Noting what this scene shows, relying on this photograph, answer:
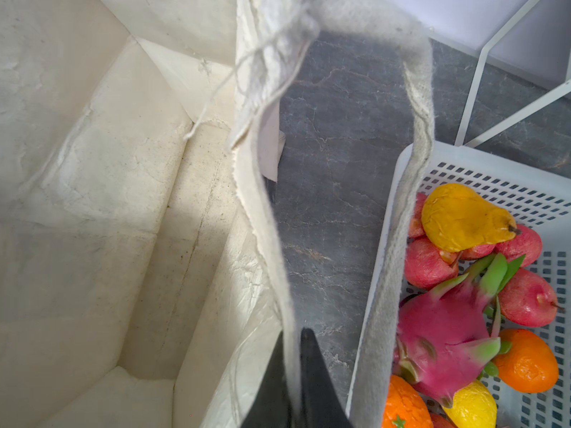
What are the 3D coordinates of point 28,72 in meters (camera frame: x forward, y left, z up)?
(0.169, 0.175, 0.091)

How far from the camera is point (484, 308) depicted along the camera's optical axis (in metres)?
0.26

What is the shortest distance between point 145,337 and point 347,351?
249mm

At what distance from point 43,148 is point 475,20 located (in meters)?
0.60

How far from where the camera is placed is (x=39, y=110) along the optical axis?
186 mm

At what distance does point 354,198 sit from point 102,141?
30.2 cm

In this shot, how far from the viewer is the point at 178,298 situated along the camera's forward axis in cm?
31.5

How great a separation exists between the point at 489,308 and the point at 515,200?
12.3cm

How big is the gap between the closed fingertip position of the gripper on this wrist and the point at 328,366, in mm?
253

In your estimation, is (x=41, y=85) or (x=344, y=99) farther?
(x=344, y=99)

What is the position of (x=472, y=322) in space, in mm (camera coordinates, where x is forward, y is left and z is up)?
(231, -183, -100)

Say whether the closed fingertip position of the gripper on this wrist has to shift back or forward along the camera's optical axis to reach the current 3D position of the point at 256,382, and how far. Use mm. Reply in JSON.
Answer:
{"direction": "forward", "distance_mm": 50}

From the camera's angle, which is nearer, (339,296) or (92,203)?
(92,203)

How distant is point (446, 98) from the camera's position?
1.248 feet

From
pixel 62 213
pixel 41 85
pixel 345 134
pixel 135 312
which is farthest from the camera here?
pixel 345 134

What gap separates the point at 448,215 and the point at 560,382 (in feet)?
0.72

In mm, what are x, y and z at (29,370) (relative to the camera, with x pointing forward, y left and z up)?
(207, 206, -118)

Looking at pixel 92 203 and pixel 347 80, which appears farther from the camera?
pixel 347 80

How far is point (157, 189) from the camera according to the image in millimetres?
297

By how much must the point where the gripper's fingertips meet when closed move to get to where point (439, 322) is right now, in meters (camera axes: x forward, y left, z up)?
(0.137, -0.149, -0.052)

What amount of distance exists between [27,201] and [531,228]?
541mm

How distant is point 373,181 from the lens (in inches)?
13.89

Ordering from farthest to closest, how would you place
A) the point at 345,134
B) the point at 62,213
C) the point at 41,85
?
1. the point at 345,134
2. the point at 62,213
3. the point at 41,85

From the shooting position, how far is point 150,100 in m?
0.26

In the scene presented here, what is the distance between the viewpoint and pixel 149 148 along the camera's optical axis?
0.28 meters

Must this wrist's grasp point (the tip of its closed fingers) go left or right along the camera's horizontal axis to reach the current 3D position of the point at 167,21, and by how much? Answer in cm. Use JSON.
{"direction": "left", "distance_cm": 8.7}

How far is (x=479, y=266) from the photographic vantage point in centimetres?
27.3
